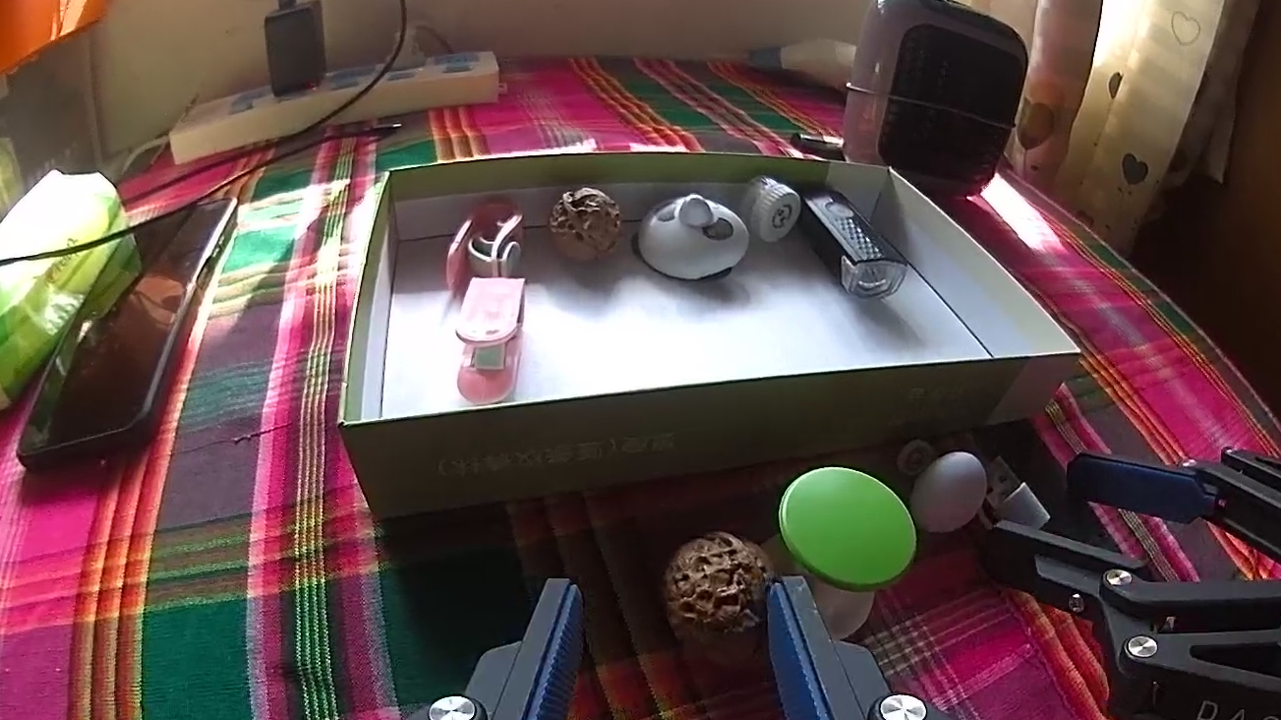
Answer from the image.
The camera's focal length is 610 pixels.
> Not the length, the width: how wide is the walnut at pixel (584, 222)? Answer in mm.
27 mm
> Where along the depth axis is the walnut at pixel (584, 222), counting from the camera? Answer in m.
0.214 m
